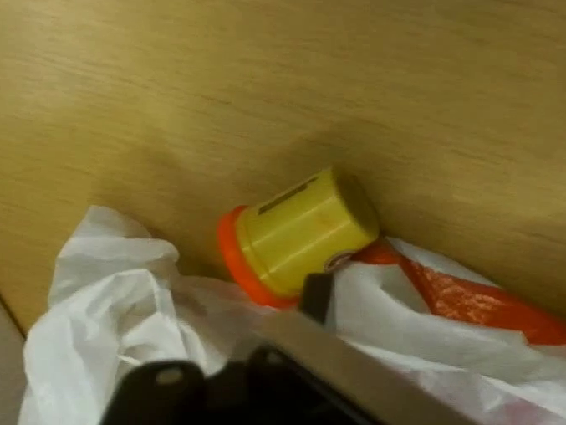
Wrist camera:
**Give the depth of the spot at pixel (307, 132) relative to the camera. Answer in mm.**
283

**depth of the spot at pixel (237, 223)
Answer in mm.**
279

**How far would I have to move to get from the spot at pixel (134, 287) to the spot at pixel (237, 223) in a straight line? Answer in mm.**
50

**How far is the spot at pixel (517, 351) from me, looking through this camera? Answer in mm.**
222

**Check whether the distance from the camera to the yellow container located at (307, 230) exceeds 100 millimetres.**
Yes.

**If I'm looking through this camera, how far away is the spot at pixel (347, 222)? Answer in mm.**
252

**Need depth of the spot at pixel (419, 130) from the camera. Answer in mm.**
260

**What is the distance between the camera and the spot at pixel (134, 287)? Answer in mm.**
275

